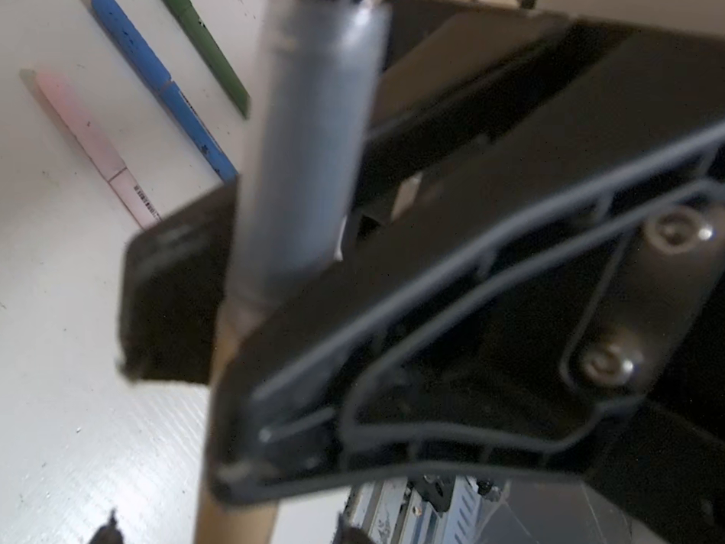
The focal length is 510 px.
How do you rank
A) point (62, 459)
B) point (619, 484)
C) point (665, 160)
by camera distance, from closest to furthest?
point (665, 160), point (619, 484), point (62, 459)

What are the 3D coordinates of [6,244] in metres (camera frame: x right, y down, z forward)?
(-0.153, -0.011, 0.191)

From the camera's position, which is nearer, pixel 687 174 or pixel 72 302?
pixel 687 174

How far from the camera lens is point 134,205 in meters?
0.25

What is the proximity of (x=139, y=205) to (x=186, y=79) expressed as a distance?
100 millimetres

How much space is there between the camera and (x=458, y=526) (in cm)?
42.5

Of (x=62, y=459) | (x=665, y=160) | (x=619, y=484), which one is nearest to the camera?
(x=665, y=160)

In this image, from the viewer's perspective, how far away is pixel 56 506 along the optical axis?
18.5cm

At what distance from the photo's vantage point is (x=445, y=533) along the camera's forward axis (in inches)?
15.97

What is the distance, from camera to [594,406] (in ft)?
0.29

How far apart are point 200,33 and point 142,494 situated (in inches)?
10.51

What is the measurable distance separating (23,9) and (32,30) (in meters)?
0.01

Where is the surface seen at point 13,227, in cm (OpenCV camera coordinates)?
(-15.3, -1.8, 19.6)

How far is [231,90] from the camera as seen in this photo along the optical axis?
34.2 centimetres

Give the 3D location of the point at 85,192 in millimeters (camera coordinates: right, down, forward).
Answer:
(-138, -37, 231)

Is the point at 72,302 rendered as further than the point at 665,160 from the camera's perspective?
Yes

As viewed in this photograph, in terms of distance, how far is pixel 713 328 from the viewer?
0.301 ft

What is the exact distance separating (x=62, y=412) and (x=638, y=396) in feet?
0.66

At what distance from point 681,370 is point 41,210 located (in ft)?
0.75

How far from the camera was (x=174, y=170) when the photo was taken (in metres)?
0.28

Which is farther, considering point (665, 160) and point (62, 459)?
point (62, 459)

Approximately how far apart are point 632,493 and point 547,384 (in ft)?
0.08

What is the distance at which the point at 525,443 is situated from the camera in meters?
0.08
